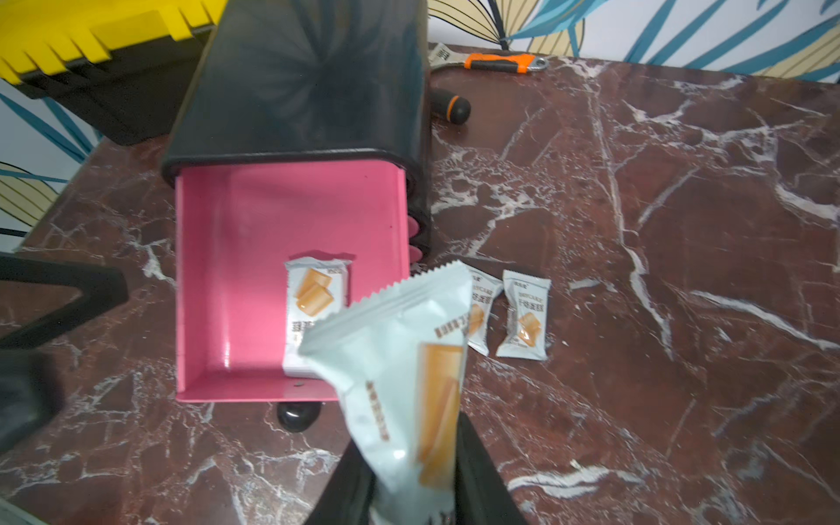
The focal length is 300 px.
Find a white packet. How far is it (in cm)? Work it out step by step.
Location: (526, 288)
Opposite edges: (521, 357), (528, 275)
Apparent span = sqrt((528 - 521)**2 + (357 - 275)**2) = 82 px
Physical span ~ 8.0 cm
Distance from the camera = focal length * physical span / apparent span = 300 * 8.0 / 82 = 29.3 cm
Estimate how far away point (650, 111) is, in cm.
40.2
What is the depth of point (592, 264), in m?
0.33
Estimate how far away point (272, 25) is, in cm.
24.9
